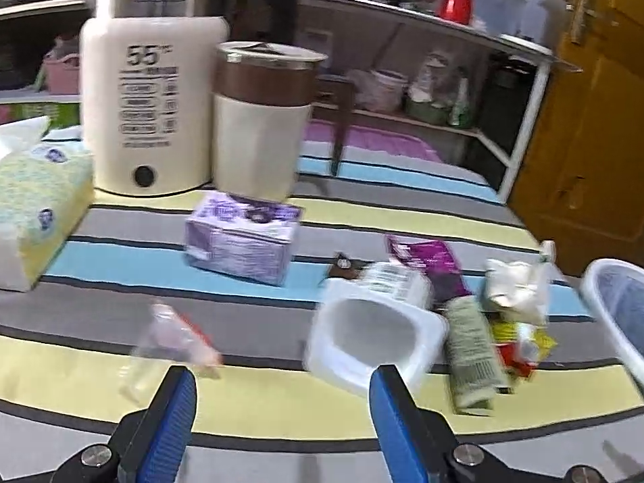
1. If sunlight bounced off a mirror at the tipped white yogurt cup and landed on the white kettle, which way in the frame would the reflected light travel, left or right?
Left.
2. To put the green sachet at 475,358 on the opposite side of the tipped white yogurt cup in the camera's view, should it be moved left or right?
Left.
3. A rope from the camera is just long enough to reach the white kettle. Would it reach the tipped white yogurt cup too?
Yes.
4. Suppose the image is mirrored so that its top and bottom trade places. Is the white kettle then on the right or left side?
Left.
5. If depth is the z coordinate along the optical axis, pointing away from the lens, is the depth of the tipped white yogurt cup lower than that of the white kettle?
Yes.
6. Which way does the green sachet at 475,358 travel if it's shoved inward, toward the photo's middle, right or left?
Left.
